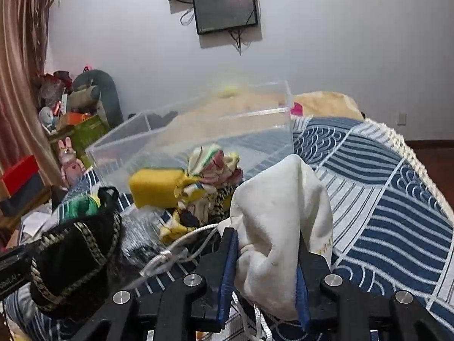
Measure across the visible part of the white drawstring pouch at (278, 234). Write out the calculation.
Physical size ≈ 7.1 cm
Endpoints: (241, 294), (316, 174)
Apparent size = √((316 − 241)² + (294 − 174)²) = 142 px
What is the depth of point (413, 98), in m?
1.45
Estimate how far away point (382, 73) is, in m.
1.38
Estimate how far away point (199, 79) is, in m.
1.48
